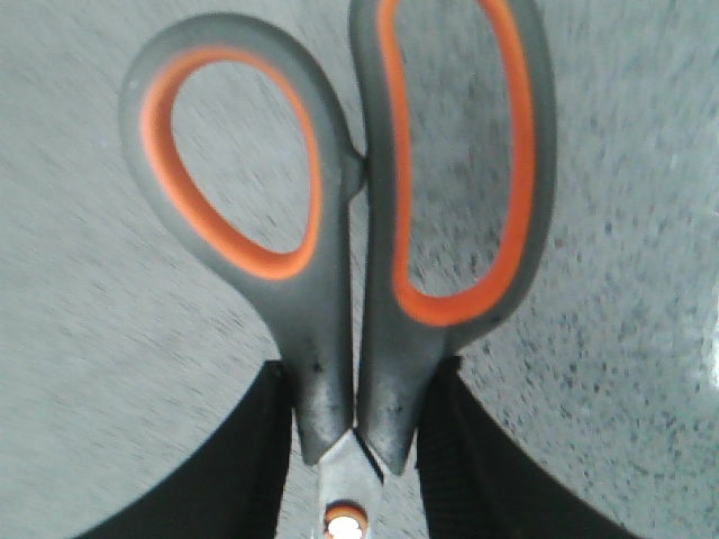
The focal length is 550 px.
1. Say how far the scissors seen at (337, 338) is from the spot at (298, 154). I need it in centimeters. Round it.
16 cm
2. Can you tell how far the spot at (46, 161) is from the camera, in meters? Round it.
0.32 m
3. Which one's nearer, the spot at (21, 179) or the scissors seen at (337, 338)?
The scissors seen at (337, 338)
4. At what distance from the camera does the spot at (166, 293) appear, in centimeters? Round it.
30 cm
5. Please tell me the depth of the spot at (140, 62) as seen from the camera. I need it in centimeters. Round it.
9 cm
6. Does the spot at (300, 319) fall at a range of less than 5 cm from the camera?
No
